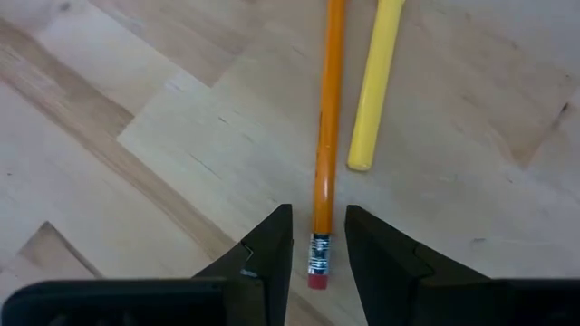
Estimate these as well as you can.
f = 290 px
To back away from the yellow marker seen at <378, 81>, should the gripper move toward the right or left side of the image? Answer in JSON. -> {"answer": "left"}
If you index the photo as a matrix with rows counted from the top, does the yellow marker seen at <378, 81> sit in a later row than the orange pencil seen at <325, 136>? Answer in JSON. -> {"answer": "no"}
